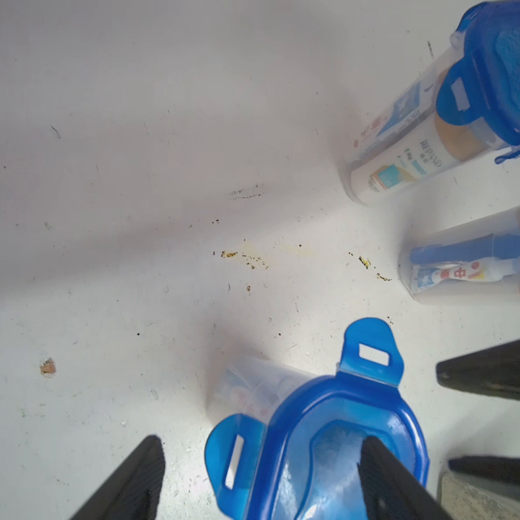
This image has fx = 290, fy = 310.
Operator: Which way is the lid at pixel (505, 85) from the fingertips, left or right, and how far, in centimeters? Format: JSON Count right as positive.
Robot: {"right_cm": 15.4}
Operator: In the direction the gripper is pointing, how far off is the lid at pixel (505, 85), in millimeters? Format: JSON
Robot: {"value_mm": 144}
